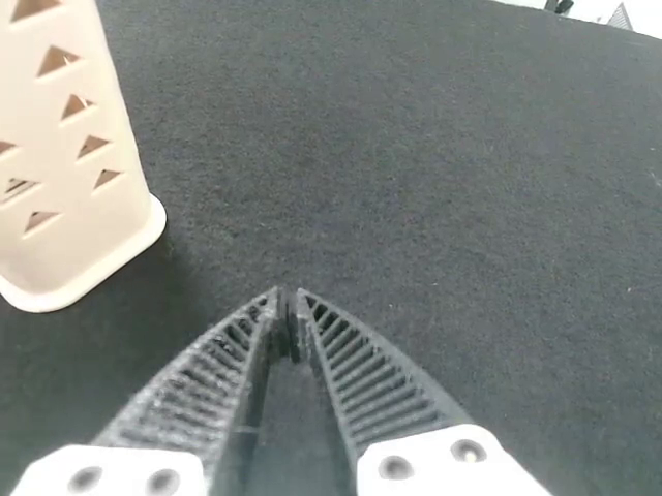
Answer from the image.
- camera-to-spot at pixel [305, 227] distance (mm): 219
- distance from camera to the spot at pixel [182, 59] (mm): 286
- camera-to-spot at pixel [518, 76] distance (mm): 299
- dist the spot at pixel [532, 401] to the spot at pixel [92, 337] (mm): 170
- the spot at pixel [532, 401] or the spot at pixel [354, 209] farther away: spot at pixel [354, 209]
- sensor-to-spot at pixel [326, 117] distance (mm): 265
- the spot at pixel [92, 337] z distance from camera (mm): 182
- est. distance the spot at pixel [305, 227] to the spot at pixel [182, 59] (mm): 145
